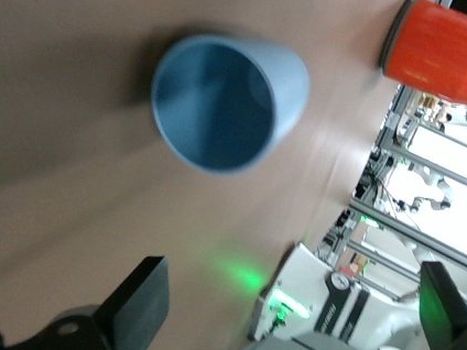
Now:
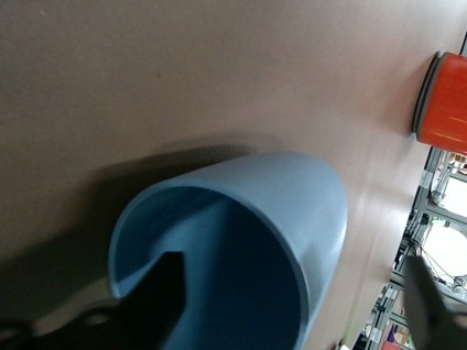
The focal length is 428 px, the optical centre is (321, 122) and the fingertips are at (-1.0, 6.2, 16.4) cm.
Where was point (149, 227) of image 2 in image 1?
[181, 68]
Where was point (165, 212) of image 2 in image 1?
[192, 62]
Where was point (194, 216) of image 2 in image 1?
[209, 69]
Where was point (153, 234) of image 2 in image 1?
[183, 75]
